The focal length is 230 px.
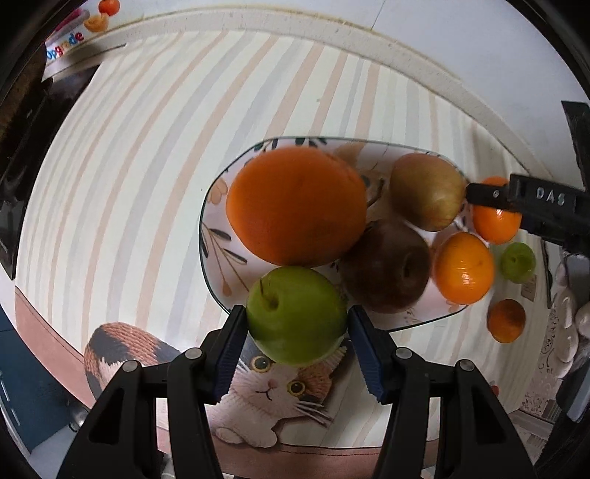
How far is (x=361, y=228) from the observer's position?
0.126 metres

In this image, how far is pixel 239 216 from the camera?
0.368 feet

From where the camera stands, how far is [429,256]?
131mm

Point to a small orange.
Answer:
[506, 321]

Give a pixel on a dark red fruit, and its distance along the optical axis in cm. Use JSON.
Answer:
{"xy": [387, 269], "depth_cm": 12.5}

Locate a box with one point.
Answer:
(74, 44)

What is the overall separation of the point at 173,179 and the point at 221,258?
93 mm

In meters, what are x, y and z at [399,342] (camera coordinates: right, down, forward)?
(0.098, 0.088, 0.186)

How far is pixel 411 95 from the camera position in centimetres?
22.0

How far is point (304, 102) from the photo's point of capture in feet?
0.654

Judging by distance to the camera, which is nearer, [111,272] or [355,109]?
[111,272]

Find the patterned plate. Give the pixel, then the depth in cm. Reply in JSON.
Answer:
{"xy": [212, 236], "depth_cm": 15.4}

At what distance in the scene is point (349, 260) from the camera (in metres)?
0.140

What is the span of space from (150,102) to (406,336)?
376 mm

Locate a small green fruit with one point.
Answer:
[518, 262]

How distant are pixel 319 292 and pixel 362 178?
12.6 centimetres

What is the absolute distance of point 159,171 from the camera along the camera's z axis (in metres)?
0.176

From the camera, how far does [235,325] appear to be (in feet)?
0.302

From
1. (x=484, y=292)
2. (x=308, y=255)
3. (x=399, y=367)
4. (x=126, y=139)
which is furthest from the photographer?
(x=126, y=139)

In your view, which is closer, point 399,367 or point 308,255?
point 399,367

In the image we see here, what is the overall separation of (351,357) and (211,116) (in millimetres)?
264

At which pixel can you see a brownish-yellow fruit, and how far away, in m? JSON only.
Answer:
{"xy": [428, 192], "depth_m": 0.137}

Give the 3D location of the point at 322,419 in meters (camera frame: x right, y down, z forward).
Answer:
(0.025, 0.161, 0.170)
